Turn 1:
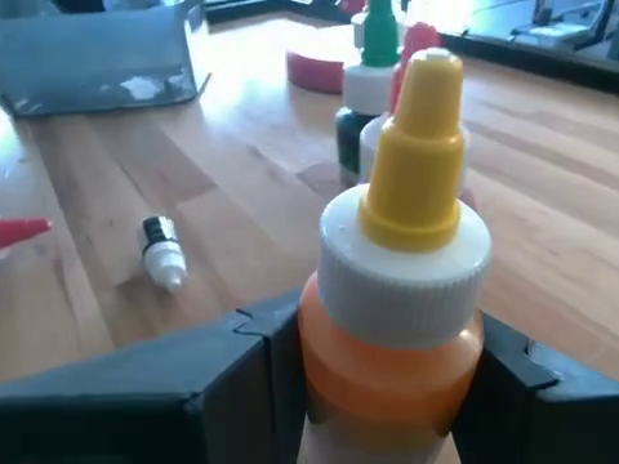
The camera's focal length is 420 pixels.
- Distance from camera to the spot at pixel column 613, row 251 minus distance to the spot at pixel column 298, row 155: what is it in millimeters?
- about -116 millimeters
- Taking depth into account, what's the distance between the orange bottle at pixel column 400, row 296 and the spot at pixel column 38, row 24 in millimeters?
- about 403 millimeters
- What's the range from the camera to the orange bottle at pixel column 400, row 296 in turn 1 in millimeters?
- about 61 millimeters
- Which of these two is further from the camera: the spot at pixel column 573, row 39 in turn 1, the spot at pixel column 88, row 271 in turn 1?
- the spot at pixel column 573, row 39 in turn 1
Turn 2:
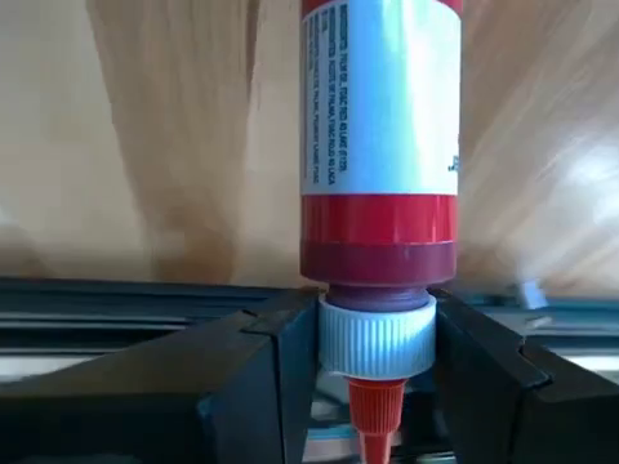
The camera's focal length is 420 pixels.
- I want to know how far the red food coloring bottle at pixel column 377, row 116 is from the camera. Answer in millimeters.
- about 82 millimeters
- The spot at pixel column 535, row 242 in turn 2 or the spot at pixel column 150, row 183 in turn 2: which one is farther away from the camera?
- the spot at pixel column 535, row 242 in turn 2
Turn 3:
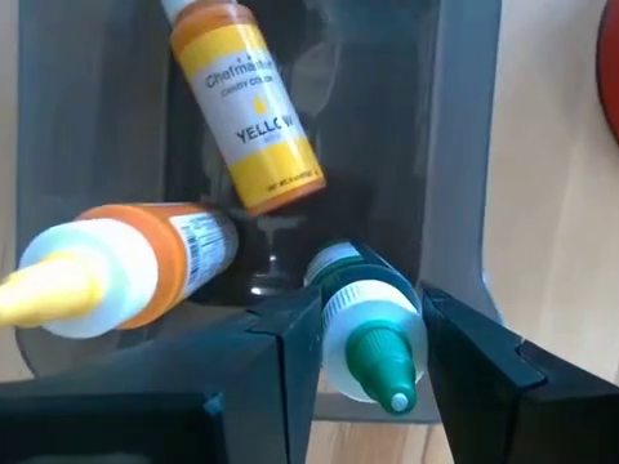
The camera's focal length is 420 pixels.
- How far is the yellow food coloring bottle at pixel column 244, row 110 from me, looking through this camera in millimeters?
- about 153 millimeters
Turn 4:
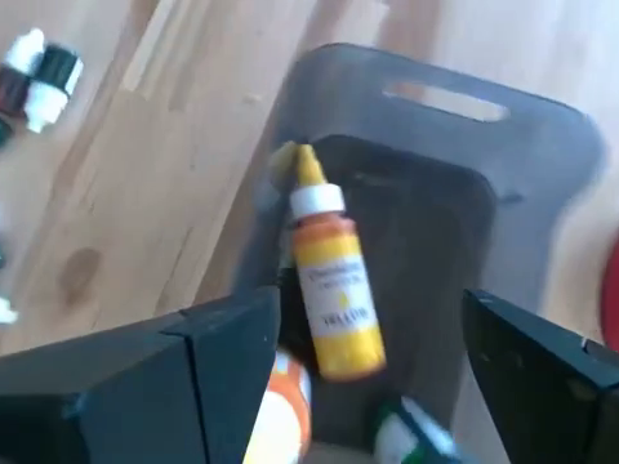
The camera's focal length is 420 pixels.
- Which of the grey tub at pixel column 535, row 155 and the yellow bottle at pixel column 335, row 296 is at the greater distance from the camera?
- the grey tub
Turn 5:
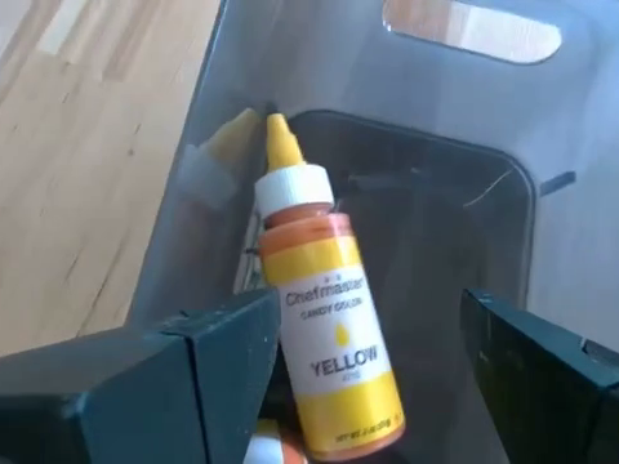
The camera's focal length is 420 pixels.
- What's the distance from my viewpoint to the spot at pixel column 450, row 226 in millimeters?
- about 168 millimeters
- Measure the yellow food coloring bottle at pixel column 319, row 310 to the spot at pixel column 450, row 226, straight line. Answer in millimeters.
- about 75 millimeters
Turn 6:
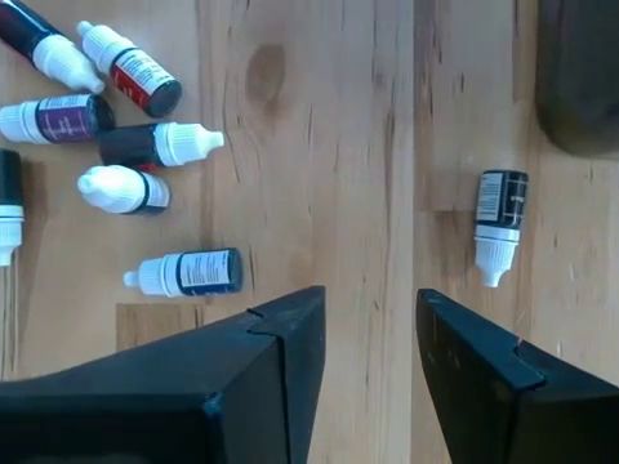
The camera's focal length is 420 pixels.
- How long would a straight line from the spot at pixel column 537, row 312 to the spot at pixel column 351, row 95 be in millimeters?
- about 127 millimeters
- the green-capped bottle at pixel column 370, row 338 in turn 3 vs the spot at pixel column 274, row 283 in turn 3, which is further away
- the spot at pixel column 274, row 283 in turn 3
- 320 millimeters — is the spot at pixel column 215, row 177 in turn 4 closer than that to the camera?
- yes
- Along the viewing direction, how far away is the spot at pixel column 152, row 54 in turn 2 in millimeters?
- about 127 millimeters
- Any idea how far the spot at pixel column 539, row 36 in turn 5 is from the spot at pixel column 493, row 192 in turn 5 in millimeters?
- about 80 millimeters
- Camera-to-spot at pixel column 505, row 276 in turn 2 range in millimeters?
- about 264 millimeters
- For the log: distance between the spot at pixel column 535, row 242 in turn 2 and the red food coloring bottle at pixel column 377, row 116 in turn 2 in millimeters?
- about 190 millimeters
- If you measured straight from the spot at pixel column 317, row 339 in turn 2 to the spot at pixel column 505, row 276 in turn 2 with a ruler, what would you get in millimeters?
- about 213 millimeters
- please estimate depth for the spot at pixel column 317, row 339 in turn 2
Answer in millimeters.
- about 92 millimeters
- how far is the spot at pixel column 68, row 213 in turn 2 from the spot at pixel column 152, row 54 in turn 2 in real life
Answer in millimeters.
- about 96 millimeters
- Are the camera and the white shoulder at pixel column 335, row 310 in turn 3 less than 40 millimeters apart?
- no
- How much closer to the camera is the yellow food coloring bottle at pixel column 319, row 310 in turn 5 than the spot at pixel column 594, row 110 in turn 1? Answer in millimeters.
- 198 millimeters
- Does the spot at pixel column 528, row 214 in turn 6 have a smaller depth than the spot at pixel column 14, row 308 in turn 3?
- no
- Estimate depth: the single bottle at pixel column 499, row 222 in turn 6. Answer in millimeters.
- about 165 millimeters
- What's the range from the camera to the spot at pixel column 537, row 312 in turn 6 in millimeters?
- about 180 millimeters
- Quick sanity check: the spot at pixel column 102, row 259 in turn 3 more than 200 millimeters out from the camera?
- no
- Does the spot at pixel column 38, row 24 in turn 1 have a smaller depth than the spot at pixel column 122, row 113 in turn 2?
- no
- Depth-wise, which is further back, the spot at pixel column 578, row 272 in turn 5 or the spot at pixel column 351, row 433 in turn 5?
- the spot at pixel column 578, row 272 in turn 5
